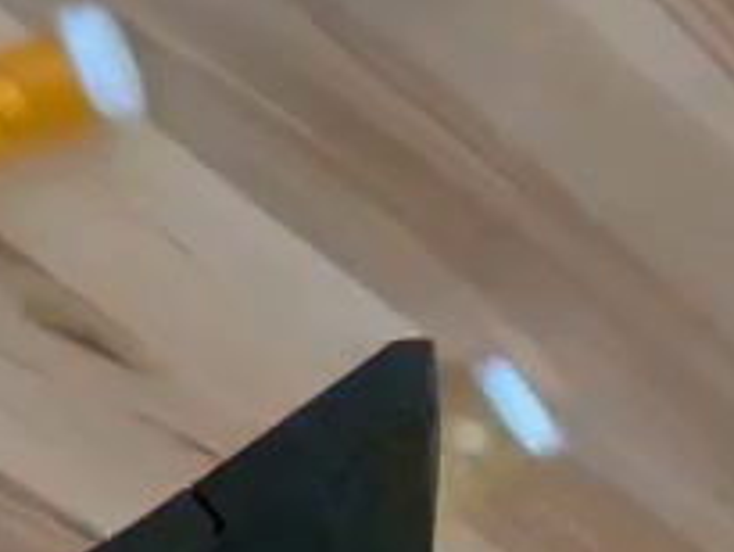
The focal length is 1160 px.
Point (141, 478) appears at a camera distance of 12.3 inches.
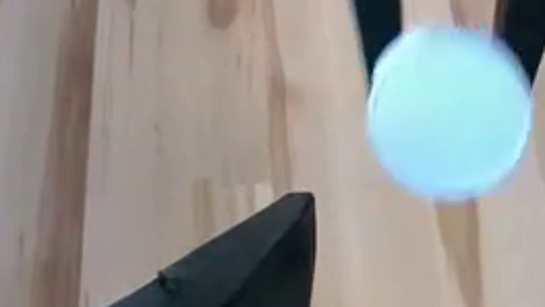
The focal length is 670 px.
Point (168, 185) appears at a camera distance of 13.6 inches.
